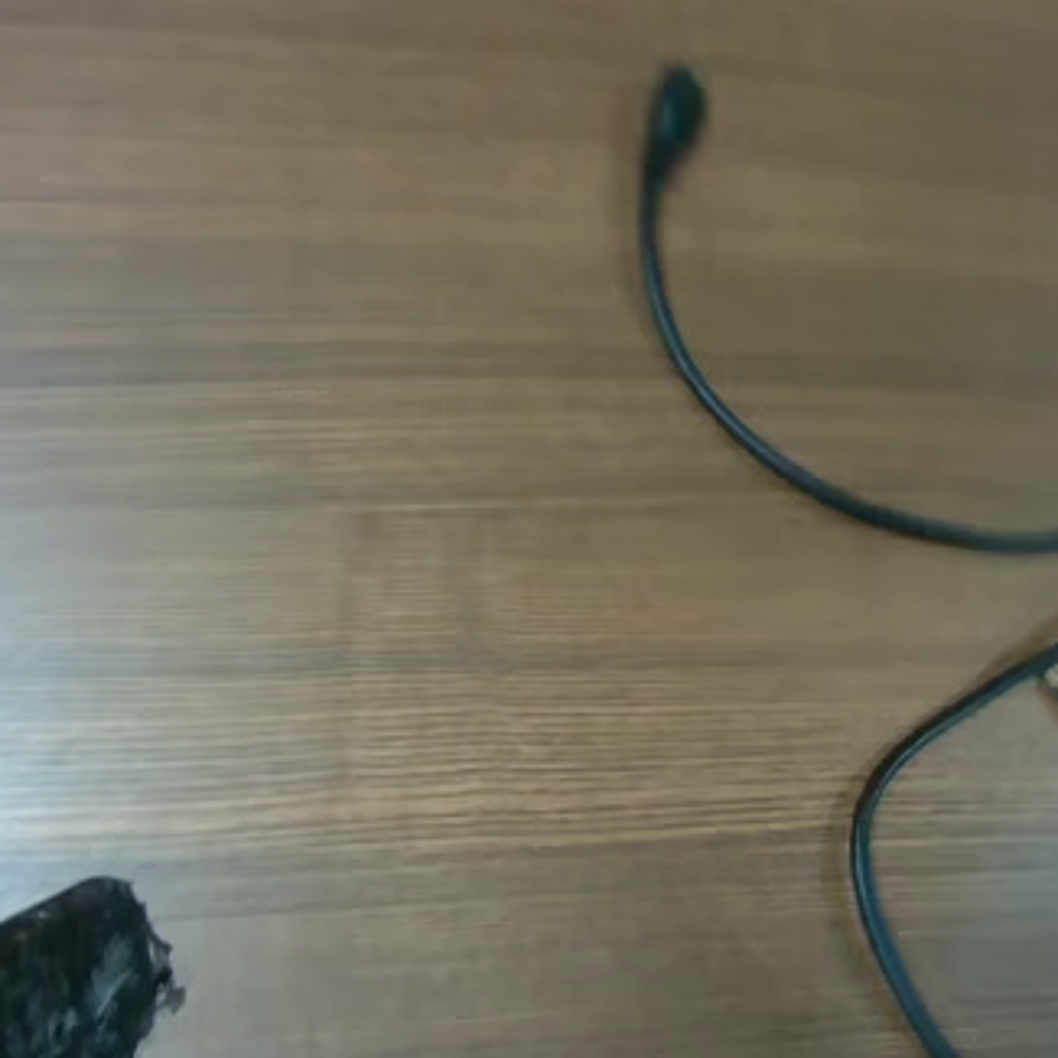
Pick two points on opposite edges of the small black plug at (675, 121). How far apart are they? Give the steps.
Actual size ≈ 4.0 cm
Endpoints: (669, 176), (683, 66)
Size in pixels = √((683 - 669)² + (176 - 66)²) = 111 px
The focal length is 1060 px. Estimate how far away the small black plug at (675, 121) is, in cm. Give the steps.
Distance from the camera = focal length · actual size / size in pixels = 1060 · 4.0 / 111 = 38.2 cm
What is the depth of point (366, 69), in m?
0.382
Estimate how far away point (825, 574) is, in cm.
35.3
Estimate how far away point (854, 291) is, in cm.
39.3
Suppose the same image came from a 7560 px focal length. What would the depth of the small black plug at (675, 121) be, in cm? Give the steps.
Distance from the camera = focal length · actual size / size in pixels = 7560 · 4.0 / 111 = 272.4 cm
